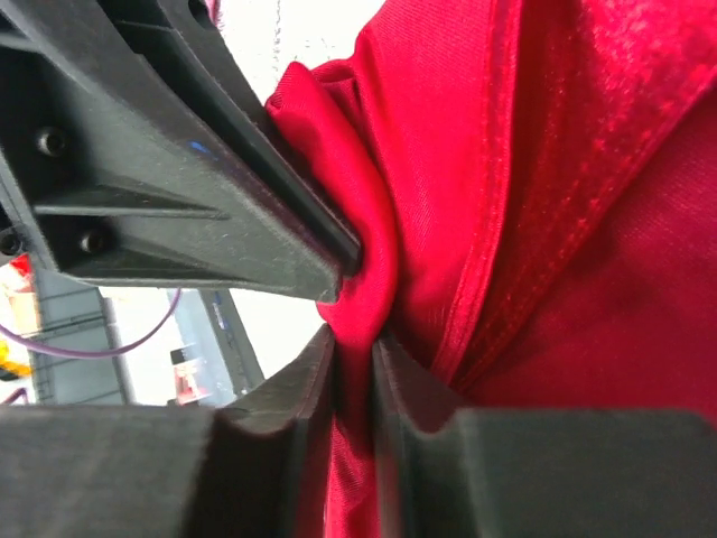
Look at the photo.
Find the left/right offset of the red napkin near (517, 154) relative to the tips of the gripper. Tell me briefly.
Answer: Estimate: 3.3 centimetres to the right.
